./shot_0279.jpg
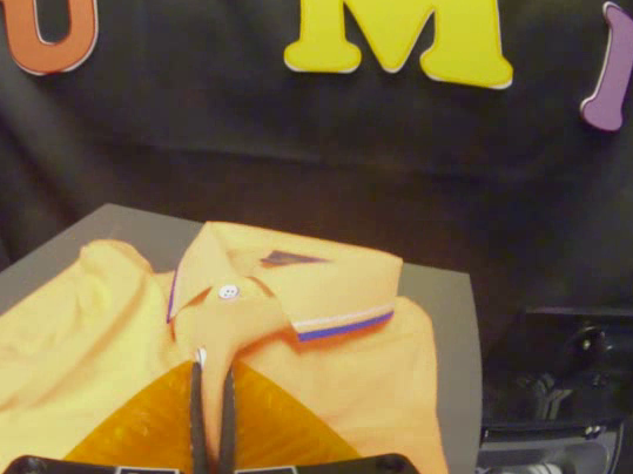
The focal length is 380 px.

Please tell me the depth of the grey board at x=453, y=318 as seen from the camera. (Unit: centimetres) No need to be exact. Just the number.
26

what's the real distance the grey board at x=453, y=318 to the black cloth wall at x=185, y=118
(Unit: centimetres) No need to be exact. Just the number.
55

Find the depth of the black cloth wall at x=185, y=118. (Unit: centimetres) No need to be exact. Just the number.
59

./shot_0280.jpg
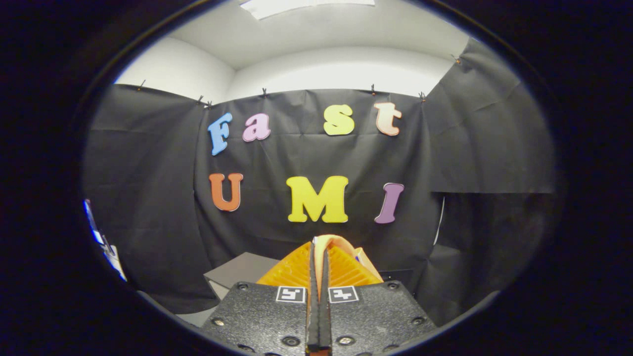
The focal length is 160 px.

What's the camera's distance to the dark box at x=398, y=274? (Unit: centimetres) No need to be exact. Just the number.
83

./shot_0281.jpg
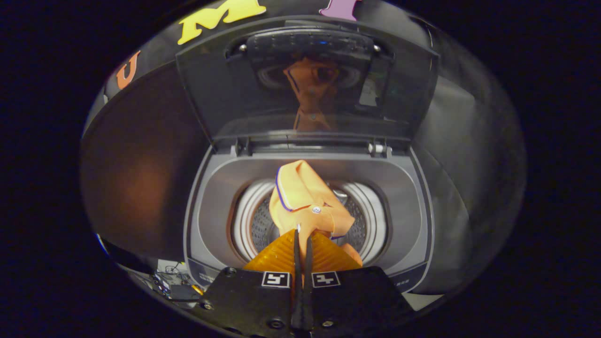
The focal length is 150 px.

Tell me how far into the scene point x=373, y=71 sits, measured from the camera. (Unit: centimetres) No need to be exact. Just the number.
13

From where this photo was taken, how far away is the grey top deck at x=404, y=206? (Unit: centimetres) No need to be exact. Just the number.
20

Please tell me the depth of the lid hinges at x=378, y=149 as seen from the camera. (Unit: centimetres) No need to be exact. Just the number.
22

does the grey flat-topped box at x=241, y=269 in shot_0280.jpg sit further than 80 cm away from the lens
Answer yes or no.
no

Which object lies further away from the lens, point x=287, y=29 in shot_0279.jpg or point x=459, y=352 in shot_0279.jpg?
point x=287, y=29 in shot_0279.jpg

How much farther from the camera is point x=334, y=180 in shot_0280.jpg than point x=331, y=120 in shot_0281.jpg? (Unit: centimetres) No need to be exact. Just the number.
68

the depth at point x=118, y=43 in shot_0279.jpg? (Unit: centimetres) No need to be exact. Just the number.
51

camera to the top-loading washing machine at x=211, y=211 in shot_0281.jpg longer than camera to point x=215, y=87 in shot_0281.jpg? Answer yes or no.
yes

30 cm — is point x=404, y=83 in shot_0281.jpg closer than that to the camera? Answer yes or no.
yes

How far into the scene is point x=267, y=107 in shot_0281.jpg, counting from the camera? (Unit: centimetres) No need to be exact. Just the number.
19

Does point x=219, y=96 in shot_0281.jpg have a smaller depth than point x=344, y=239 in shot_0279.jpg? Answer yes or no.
yes

